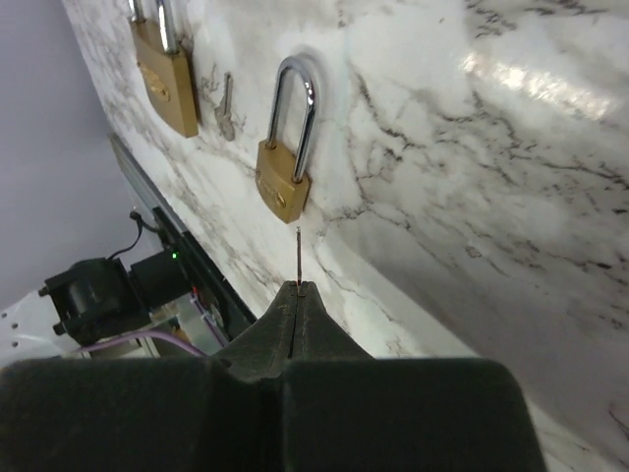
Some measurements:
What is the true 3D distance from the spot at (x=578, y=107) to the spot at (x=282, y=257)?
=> 176 millimeters
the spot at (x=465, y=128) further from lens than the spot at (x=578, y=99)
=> yes
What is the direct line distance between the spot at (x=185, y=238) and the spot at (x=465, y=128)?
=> 412 millimeters
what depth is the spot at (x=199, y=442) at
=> 34 millimeters
